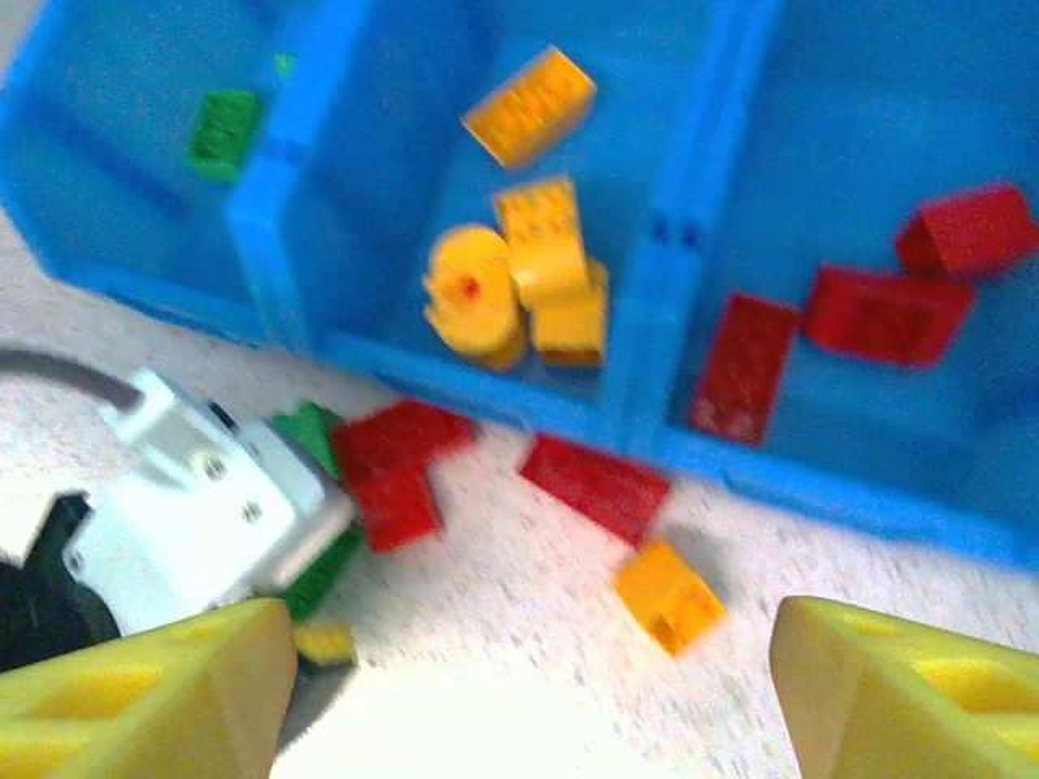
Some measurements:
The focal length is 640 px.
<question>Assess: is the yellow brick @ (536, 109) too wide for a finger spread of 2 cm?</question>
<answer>Yes</answer>
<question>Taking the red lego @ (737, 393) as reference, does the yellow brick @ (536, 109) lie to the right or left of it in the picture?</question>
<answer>Left</answer>
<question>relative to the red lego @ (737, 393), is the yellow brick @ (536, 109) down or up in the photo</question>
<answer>Up</answer>
